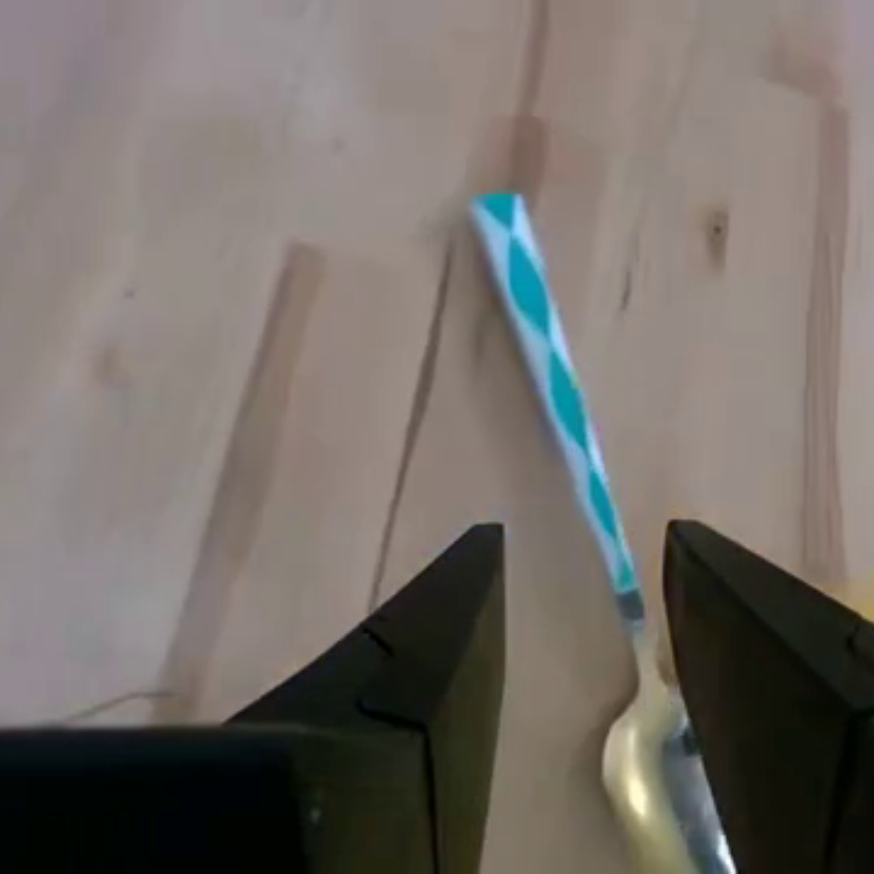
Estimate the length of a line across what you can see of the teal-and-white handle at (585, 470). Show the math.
True span ≈ 13.1 cm
Edge pixels: (493, 194), (638, 629)
Span in pixels = √((638 - 493)² + (629 - 194)²) = 459 px
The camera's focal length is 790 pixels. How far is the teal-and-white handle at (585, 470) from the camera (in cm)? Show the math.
Distance from the camera = focal length × true span / span in pixels = 790 × 13.1 / 459 = 22.5 cm
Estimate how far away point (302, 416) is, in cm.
21.0
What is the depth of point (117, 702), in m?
0.183
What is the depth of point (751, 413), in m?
0.245
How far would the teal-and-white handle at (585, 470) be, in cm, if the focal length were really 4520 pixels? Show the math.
Distance from the camera = focal length × true span / span in pixels = 4520 × 13.1 / 459 = 129.0 cm
